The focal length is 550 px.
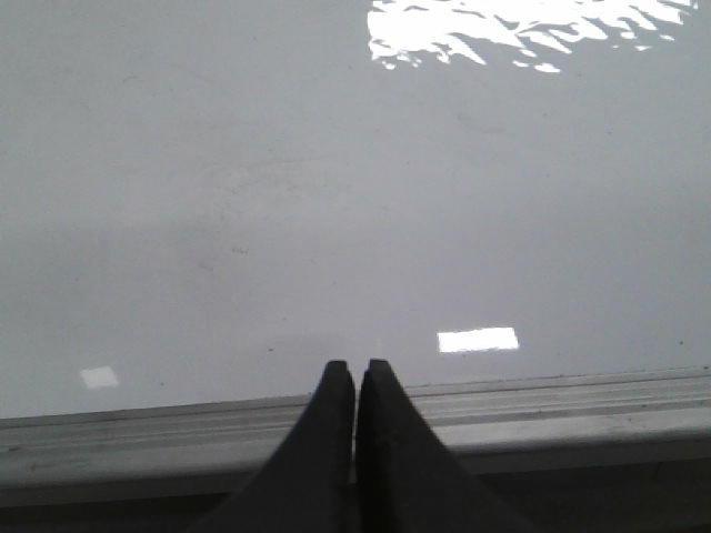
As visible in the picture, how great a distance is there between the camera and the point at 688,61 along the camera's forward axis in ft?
0.714

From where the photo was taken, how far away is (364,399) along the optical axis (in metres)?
0.098

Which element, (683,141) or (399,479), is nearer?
(399,479)

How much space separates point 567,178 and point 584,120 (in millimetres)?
24

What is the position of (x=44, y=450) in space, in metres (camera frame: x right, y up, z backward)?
(-0.098, -0.065, -0.174)

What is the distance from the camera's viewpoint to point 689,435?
0.174 metres

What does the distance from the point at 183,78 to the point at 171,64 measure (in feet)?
0.035

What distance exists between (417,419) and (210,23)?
19.2 centimetres

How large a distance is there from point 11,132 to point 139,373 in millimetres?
109

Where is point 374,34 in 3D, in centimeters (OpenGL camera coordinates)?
(0.8, 8.4, -22.1)

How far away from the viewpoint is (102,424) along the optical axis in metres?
0.178

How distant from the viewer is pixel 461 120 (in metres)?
0.215

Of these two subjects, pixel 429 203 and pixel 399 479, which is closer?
pixel 399 479

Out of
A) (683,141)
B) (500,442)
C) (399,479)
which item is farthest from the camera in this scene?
(683,141)

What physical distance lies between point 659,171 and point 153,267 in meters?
0.191

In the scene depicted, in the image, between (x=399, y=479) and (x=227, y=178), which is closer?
(x=399, y=479)

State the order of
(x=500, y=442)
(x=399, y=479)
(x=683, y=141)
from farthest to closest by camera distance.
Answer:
(x=683, y=141), (x=500, y=442), (x=399, y=479)

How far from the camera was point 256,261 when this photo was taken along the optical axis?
0.199 metres

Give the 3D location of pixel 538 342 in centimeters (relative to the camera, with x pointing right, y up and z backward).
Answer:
(6.3, -3.4, -19.1)

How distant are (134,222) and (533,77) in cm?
16.2

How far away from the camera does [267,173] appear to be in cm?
21.4

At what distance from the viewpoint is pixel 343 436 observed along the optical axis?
85mm

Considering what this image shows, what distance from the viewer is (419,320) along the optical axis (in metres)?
0.193
